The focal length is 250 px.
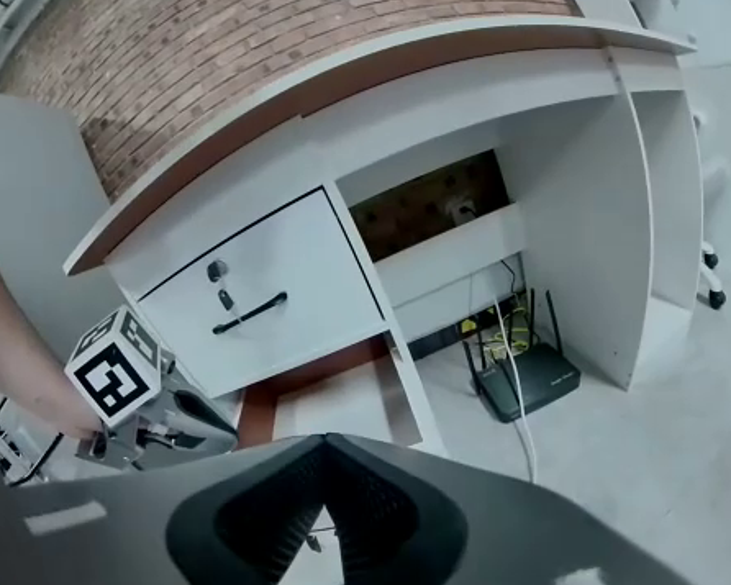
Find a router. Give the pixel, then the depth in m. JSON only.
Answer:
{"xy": [528, 377], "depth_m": 0.605}

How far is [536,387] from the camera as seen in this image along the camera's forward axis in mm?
570

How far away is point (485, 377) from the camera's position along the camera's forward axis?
0.669 meters

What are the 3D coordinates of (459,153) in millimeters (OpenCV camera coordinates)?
(263, -379, 628)

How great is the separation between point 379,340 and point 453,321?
50.4 centimetres

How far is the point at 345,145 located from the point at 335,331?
218 mm

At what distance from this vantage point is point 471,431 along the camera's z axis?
0.583 meters

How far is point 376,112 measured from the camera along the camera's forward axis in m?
0.239

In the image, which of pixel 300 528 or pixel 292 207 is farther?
pixel 292 207

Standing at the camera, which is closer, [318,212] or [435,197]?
[318,212]

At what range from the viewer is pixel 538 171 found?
0.544m

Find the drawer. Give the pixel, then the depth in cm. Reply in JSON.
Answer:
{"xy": [336, 384], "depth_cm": 48.3}

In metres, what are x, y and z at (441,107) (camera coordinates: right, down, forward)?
(0.090, -0.207, 0.245)

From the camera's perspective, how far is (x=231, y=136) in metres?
0.190

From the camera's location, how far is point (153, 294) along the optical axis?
258 millimetres

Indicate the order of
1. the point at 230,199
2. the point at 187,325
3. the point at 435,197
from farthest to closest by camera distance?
the point at 435,197, the point at 187,325, the point at 230,199

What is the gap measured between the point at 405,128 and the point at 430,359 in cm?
79.8

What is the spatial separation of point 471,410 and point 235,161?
0.766m

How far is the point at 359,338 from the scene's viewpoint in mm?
314
